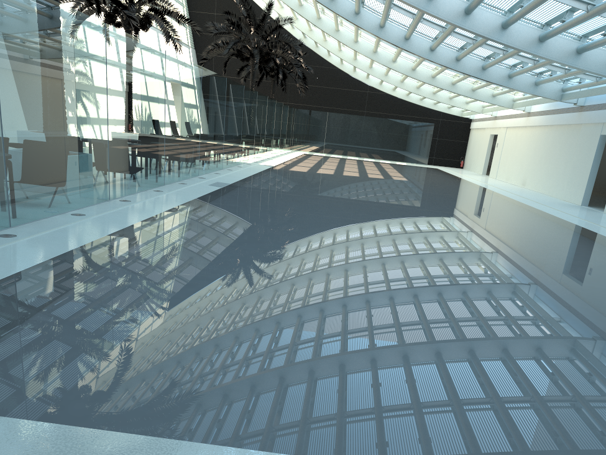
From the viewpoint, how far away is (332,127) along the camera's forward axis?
38085 mm

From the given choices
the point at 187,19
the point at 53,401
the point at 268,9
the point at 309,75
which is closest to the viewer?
the point at 53,401

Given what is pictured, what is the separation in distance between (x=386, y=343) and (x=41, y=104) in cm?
556

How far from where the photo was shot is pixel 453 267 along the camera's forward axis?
721cm

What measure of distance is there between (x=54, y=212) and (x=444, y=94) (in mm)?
27840

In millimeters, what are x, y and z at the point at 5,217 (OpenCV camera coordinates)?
(-3491, -106, 6522)

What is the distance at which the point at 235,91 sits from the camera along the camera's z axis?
18.7 m

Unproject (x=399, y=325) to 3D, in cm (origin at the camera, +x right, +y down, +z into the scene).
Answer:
(85, 84, 465)

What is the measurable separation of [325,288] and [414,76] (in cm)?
2243

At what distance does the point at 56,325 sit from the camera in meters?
3.88

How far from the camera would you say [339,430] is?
2.80m

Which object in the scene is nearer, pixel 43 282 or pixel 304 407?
pixel 304 407

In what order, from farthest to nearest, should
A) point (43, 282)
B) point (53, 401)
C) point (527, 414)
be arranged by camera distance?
point (43, 282)
point (527, 414)
point (53, 401)

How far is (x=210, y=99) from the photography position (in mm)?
15616

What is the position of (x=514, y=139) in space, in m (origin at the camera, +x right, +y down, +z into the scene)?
(10.42, -4.22, 27.97)

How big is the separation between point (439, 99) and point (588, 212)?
1694cm

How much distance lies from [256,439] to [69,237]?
481 cm

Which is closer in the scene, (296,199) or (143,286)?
(143,286)

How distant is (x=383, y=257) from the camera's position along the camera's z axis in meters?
7.35

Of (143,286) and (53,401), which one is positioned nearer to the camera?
(53,401)

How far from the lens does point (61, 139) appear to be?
7760mm

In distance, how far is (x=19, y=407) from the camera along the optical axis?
2.72 meters

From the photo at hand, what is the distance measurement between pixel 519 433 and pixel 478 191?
18779 millimetres
